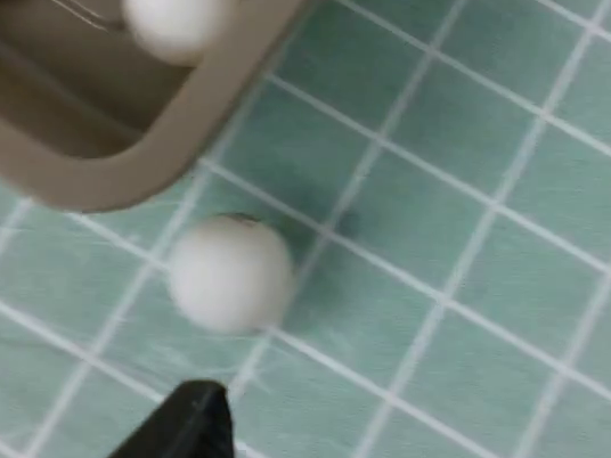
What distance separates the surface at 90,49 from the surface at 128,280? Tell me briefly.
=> approx 0.083 metres
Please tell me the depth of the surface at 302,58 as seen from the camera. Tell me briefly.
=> Roughly 0.373 metres from the viewpoint.
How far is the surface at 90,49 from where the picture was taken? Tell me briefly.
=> It's about 0.371 metres away.
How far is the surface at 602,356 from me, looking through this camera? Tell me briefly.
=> About 0.356 metres.
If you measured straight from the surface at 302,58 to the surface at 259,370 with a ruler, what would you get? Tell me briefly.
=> Around 0.112 metres, point to point.
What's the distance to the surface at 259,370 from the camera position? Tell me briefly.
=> The depth is 0.358 metres.
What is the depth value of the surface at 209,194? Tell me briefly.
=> I'd estimate 0.366 metres.
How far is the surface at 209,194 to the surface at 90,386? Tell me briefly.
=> approx 0.076 metres
